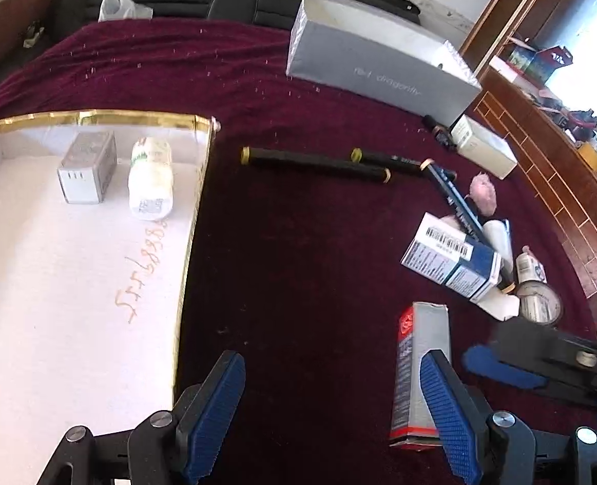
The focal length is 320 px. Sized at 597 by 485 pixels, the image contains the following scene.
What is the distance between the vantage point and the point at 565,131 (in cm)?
76.6

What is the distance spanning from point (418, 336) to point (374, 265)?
72mm

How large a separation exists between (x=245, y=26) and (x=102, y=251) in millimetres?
548

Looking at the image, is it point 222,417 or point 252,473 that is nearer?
point 222,417

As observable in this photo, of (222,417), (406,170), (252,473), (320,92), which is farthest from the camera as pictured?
(320,92)

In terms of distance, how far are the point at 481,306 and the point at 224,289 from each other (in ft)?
0.672

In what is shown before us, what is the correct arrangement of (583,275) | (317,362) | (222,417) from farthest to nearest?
1. (583,275)
2. (317,362)
3. (222,417)

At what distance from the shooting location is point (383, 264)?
0.240 metres

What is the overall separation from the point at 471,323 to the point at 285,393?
0.553ft

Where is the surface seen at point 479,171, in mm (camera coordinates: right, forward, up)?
(274, 419, 116)

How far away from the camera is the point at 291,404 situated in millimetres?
157

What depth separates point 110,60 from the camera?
335mm

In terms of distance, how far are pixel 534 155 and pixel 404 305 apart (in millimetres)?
1050

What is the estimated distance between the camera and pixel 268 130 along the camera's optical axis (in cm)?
30.8

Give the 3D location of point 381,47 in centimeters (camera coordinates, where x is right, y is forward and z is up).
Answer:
(10.1, 35.2, 26.4)

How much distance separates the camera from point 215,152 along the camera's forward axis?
0.266 m

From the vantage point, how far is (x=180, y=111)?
29.4 cm

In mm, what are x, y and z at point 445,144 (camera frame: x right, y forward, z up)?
(212, 413, 150)

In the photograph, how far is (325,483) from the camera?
132 mm

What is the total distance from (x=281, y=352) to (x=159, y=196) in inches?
4.96

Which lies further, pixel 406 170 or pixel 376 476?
pixel 406 170

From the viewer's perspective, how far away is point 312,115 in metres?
0.354

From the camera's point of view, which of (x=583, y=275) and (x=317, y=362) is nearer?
(x=317, y=362)
